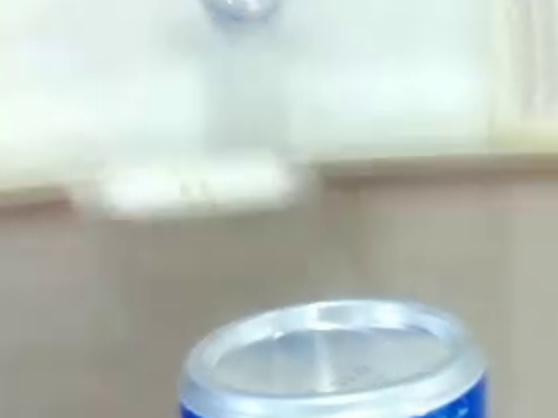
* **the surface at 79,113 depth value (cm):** 47
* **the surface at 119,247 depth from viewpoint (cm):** 48
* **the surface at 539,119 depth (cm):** 39
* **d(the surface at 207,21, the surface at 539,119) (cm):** 22
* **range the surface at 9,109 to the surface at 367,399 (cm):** 43
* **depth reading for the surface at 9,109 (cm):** 47
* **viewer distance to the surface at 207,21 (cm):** 47
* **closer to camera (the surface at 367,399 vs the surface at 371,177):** surface at 367,399
